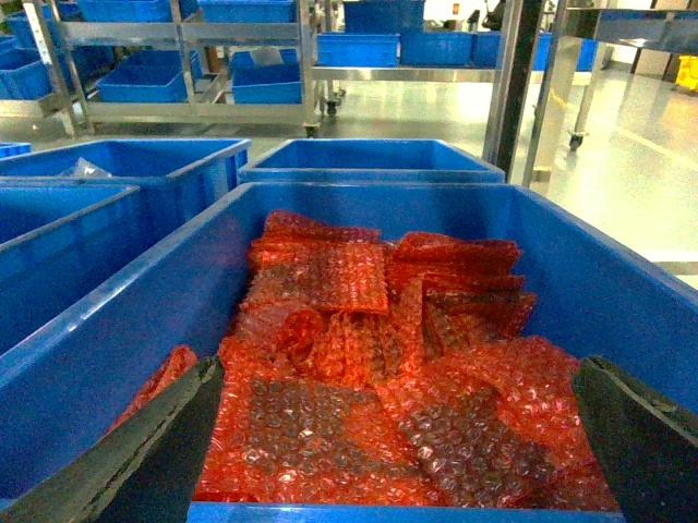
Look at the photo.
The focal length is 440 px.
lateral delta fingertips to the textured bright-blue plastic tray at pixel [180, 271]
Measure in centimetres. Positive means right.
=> -14.6
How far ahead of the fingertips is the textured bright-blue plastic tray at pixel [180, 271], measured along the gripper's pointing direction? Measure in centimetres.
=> 20.6
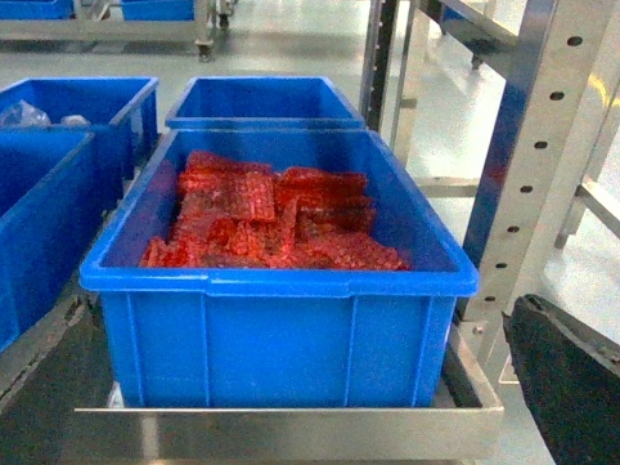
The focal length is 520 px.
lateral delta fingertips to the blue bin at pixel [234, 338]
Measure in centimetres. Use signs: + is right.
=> -2.8
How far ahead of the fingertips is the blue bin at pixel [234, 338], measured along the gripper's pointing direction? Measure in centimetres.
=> 26.3
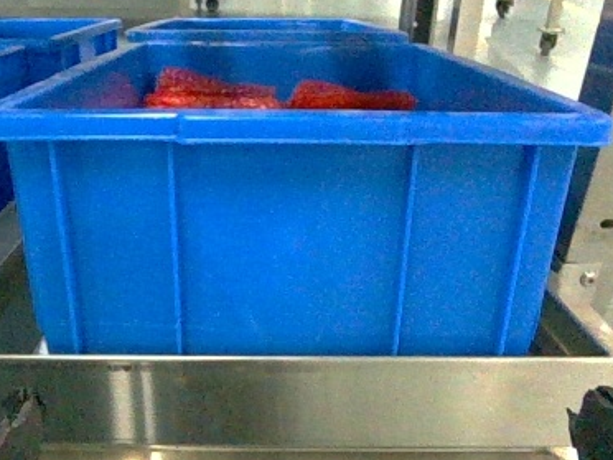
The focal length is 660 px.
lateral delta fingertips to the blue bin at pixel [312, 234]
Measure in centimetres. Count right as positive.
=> 2.5
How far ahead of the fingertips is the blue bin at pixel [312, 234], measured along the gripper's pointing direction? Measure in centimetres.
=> 26.5
